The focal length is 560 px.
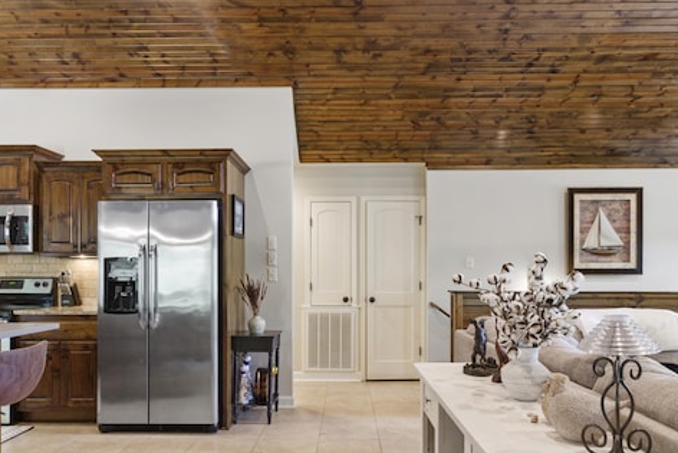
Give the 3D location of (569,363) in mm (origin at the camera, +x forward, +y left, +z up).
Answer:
(2302, -946, -562)

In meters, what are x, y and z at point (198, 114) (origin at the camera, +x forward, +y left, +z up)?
(5.26, 1.30, 1.04)

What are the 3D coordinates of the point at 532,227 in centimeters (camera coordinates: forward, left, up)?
(627, -213, -2)

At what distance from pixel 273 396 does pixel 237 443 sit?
0.82m

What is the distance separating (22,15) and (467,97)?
3843 mm

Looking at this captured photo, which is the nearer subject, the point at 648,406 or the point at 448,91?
the point at 648,406

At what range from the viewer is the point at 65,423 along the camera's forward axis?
452cm

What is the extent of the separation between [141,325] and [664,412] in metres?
3.64

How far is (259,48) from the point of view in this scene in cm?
480

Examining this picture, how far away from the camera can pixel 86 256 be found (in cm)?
506

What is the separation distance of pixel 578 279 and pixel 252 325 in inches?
126

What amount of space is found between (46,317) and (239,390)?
1702mm

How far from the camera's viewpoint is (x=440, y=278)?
6228 mm

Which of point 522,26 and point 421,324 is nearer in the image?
point 522,26

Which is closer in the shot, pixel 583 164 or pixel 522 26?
pixel 522 26

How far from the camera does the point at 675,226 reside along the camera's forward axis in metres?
6.25

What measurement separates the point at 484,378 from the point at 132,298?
2884 millimetres

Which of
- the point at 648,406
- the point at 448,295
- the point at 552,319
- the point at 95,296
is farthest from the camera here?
the point at 448,295

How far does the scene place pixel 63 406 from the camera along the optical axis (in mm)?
4496

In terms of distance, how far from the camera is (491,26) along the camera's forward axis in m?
4.58

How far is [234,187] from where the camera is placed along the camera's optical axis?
15.5 feet

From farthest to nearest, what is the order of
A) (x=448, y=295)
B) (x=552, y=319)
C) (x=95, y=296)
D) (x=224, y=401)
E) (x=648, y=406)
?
(x=448, y=295) → (x=95, y=296) → (x=224, y=401) → (x=552, y=319) → (x=648, y=406)

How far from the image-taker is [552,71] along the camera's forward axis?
16.7ft
